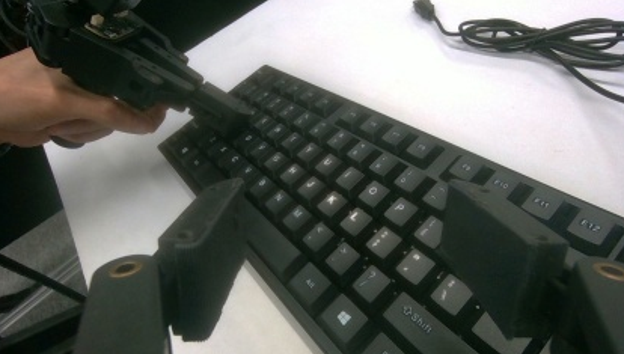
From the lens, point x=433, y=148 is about nineteen centimetres away.
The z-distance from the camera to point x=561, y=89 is twenty-two centimetres.
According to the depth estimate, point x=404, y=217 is sixteen centimetres from the camera.
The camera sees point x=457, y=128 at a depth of twenty-two centimetres.
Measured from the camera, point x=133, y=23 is twenty-three centimetres away.
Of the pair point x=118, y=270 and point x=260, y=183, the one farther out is point x=260, y=183.
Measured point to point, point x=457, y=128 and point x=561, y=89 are seven centimetres apart.
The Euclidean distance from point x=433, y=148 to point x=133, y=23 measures twenty-two centimetres.
